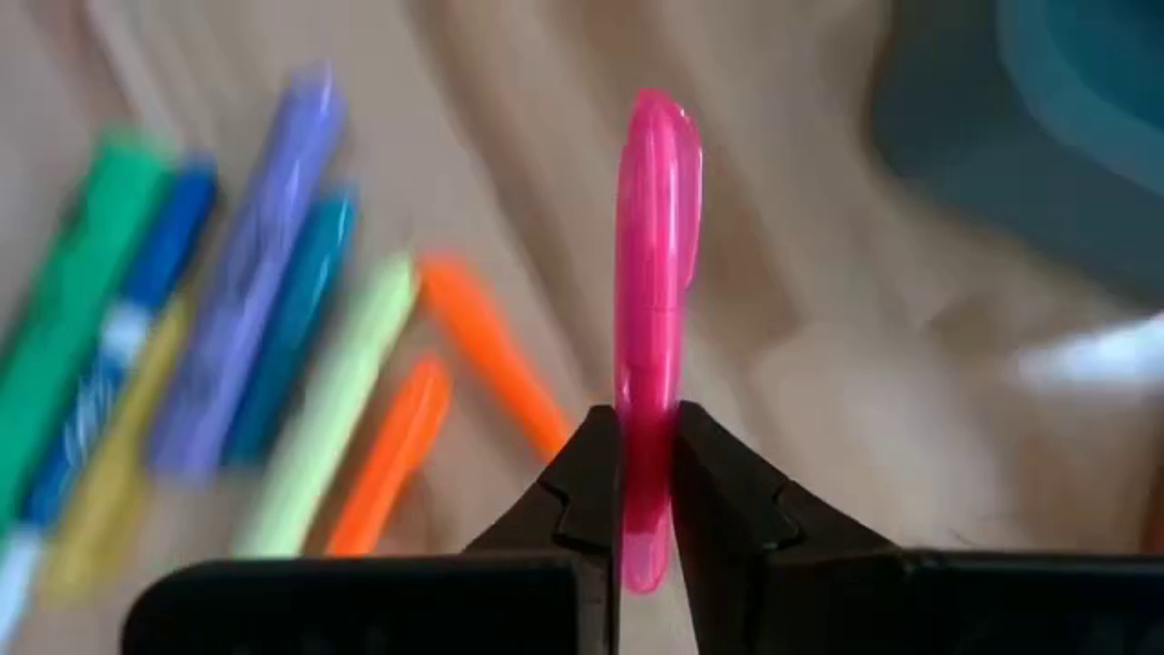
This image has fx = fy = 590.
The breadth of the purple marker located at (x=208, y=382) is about 1.7 cm.
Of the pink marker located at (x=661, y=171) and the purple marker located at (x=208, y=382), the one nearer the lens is the pink marker.
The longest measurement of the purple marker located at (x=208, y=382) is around 13.1 cm.
